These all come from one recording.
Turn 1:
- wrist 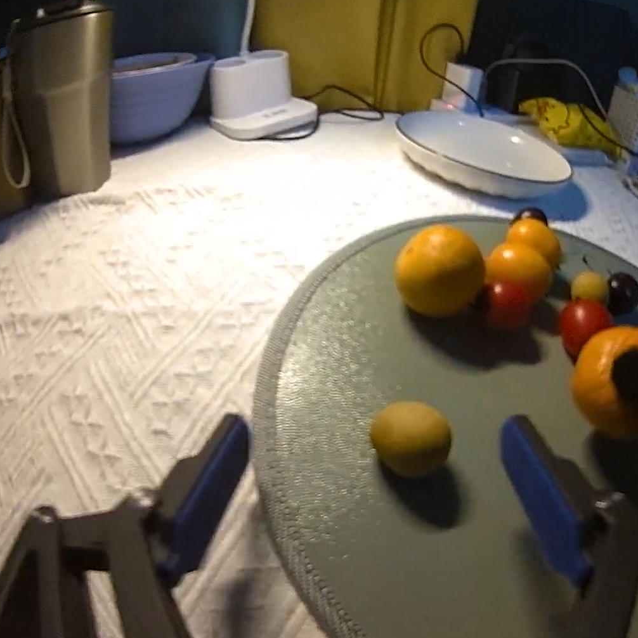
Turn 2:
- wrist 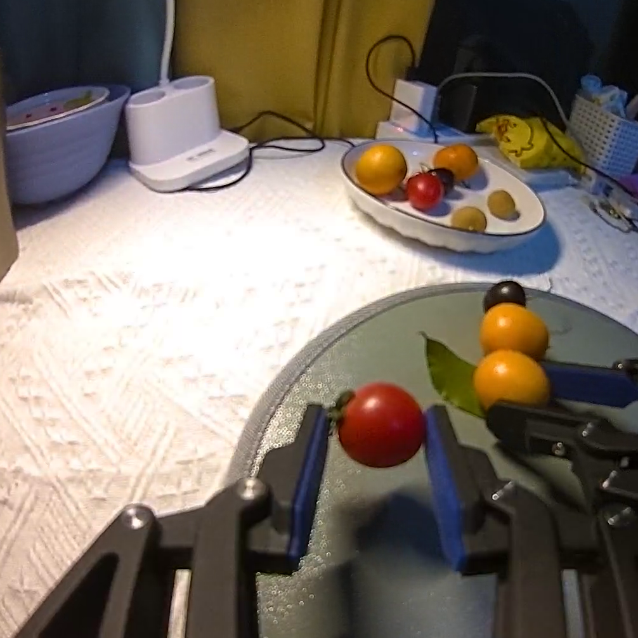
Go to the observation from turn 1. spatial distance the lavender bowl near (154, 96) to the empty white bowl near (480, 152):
330 millimeters.
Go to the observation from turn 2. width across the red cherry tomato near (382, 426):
27 millimeters.
